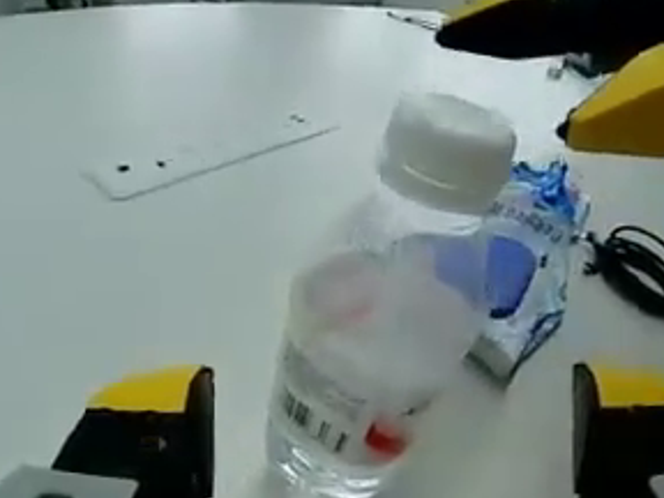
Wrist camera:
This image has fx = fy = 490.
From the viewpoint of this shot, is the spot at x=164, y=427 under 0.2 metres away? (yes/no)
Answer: yes
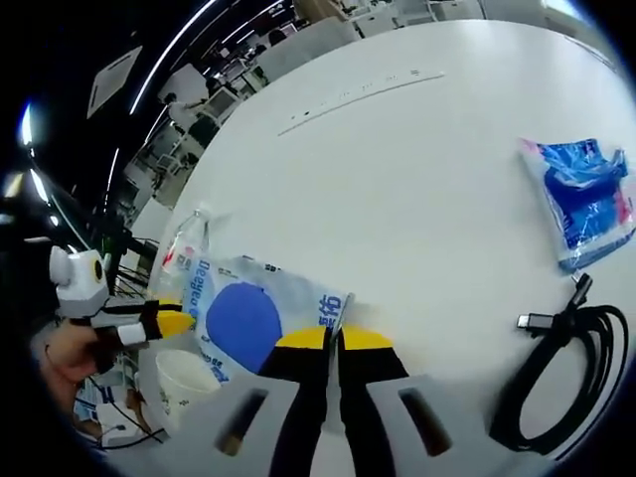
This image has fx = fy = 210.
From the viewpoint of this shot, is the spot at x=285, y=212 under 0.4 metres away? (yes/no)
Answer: yes
